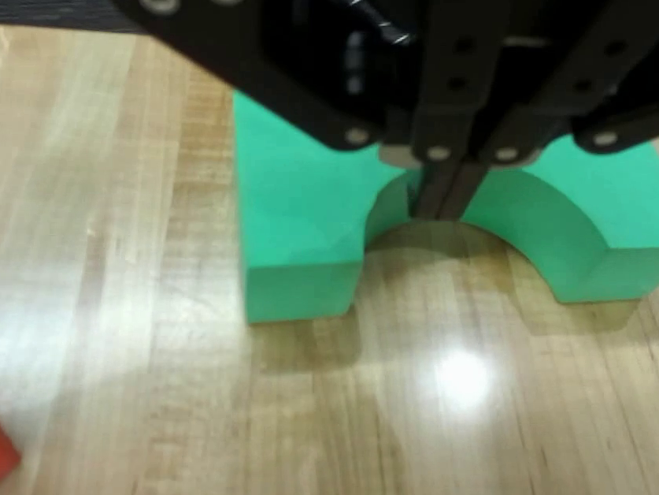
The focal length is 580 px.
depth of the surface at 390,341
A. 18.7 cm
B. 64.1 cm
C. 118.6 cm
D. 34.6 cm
A
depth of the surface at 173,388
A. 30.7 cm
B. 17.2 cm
B
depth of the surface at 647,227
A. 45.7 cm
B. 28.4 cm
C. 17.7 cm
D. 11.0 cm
C
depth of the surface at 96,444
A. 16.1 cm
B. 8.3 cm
A
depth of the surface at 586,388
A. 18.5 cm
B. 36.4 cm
A
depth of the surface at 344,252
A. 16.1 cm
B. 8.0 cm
A
